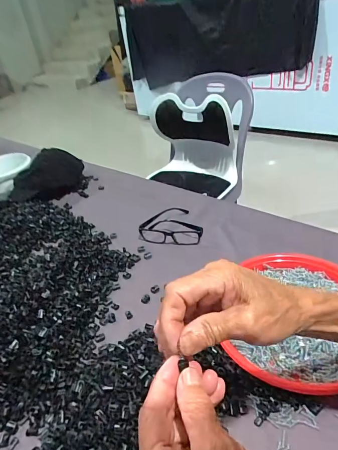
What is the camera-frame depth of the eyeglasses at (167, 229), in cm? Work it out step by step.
Edge pixels: (138, 226), (203, 230)
True size across the line of sight ≈ 14.3 cm
Apparent size = √((203 - 138)² + (230 - 226)²) = 65 px
Focal length ≈ 320 px
Distance from the camera = focal length · true size / apparent size = 320 · 14.3 / 65 = 70.4 cm
